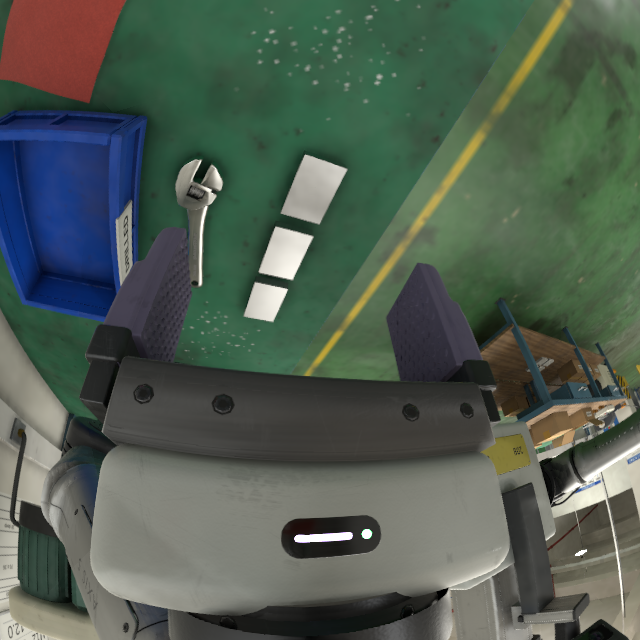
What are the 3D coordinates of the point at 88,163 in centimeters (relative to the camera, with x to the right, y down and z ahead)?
(-27.0, -18.3, 25.3)

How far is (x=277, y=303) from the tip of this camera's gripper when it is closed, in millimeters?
345

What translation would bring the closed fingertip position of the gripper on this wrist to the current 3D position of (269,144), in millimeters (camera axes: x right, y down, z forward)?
(-46, -171, 160)

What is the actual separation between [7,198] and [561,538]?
1308.1 cm

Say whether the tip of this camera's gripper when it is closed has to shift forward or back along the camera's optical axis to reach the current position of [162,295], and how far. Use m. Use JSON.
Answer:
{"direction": "back", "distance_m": 0.042}

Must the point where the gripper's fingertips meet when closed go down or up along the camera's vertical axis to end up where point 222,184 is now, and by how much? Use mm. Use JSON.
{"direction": "up", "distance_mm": 133}

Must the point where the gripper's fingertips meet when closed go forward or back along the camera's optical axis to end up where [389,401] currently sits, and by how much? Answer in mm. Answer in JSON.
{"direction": "back", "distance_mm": 60}

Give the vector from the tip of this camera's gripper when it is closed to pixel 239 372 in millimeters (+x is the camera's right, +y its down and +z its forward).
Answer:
(-9, 30, -64)

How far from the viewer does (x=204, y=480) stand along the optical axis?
0.05 m

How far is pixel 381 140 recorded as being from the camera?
11.64 inches

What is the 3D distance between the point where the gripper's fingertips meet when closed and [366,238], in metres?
0.30

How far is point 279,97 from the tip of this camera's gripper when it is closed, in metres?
0.24

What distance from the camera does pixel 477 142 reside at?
1.05 metres

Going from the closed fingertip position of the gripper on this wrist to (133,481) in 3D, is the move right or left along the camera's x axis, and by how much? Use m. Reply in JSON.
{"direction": "left", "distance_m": 0.026}

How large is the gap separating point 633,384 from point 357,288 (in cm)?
1117.7

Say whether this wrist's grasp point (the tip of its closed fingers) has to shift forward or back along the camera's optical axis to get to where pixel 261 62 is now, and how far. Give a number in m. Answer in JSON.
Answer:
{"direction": "forward", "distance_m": 0.087}

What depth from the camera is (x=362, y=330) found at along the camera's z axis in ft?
6.67

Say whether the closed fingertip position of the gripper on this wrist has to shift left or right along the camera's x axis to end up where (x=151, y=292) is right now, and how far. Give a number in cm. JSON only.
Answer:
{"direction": "left", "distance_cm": 4.2}

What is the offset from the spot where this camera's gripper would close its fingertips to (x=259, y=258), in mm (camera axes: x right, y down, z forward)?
(-75, -67, 285)

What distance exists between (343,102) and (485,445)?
320 millimetres
